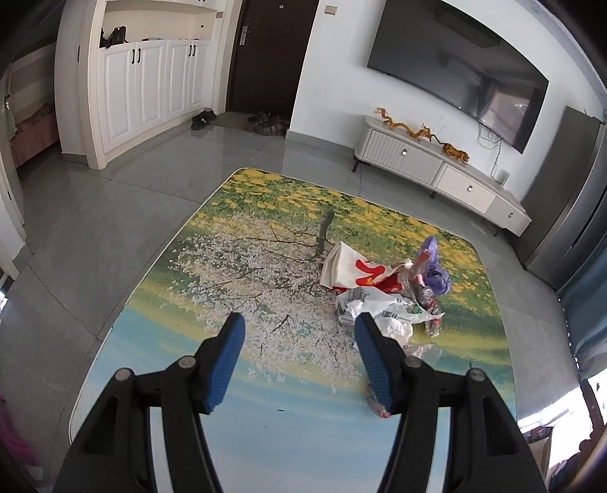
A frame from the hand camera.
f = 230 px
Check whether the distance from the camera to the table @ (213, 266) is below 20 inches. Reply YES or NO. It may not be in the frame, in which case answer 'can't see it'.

YES

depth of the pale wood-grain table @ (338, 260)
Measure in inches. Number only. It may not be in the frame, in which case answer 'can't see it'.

can't see it

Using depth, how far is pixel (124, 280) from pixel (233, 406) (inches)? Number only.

33.2

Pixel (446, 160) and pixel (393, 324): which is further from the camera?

pixel (446, 160)

